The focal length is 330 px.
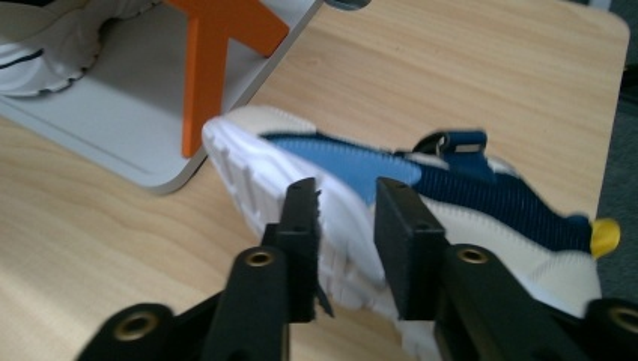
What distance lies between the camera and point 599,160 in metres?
0.236

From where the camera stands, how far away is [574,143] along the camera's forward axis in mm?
243

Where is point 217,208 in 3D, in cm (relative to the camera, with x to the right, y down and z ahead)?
(-7.0, 1.9, 22.5)

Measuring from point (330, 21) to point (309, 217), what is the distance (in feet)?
0.903

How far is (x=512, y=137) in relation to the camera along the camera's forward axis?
246 mm

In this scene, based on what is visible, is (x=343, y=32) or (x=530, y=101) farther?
(x=343, y=32)

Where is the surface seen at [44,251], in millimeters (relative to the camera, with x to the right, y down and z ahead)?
(-181, 47, 214)

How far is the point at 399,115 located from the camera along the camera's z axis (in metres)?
0.257

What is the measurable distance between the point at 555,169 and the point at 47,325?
0.348 m

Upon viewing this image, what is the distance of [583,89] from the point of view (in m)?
0.265

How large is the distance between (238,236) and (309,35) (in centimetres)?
19.4

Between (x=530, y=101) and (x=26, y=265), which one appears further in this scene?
(x=530, y=101)

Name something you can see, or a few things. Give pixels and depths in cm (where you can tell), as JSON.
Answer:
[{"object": "sneaker", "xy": [483, 197]}, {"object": "orange post", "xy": [211, 62], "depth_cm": 20.5}]

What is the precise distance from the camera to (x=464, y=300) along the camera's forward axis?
0.060m

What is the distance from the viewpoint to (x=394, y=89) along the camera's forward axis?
268 millimetres

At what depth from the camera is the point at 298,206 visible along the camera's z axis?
0.282ft

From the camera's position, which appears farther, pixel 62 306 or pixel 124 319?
pixel 62 306
